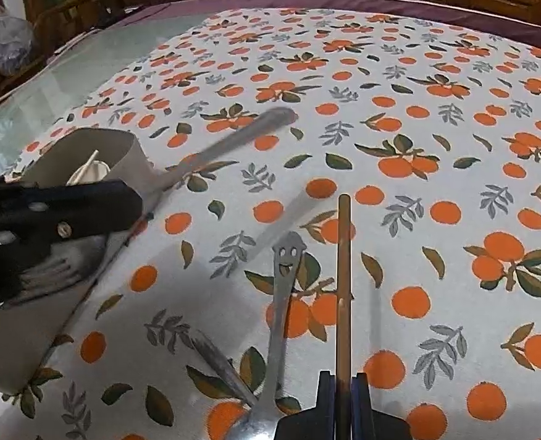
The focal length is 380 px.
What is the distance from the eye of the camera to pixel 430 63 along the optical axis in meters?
0.394

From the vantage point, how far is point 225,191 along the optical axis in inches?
11.38

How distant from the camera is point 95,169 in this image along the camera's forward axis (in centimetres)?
29.9

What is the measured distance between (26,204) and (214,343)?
0.126m

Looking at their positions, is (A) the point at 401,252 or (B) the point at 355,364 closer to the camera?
(B) the point at 355,364

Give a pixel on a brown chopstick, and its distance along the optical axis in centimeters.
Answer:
(343, 275), 14.6 centimeters

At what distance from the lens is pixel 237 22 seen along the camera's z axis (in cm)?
62.5

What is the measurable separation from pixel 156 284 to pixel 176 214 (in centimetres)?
6.2

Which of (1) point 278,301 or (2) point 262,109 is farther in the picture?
(2) point 262,109

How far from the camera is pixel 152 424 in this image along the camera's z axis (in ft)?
0.577

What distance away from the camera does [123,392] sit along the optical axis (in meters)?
0.193

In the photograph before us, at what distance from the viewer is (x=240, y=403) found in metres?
0.175

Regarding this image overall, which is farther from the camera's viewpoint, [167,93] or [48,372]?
[167,93]

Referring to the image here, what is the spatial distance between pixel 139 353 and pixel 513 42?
1.945 ft

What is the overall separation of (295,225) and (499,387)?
15.8 centimetres

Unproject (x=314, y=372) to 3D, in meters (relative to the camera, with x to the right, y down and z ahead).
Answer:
(0.021, 0.076, 0.179)

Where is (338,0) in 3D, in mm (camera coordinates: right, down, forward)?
(170, -691, 1031)

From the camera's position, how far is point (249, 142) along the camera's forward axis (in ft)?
1.073
